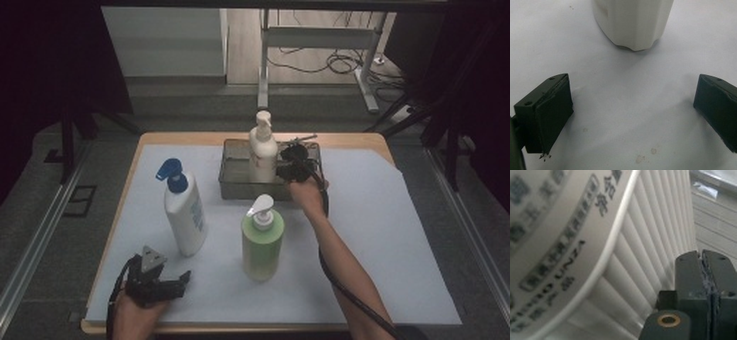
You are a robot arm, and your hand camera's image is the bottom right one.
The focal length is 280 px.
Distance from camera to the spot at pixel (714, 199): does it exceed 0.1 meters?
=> yes
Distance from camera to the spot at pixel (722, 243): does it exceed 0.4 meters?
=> no
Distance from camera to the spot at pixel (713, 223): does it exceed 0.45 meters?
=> no
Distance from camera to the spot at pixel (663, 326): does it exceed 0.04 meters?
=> yes
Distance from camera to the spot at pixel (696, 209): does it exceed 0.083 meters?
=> yes
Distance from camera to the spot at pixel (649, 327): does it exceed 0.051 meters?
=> yes
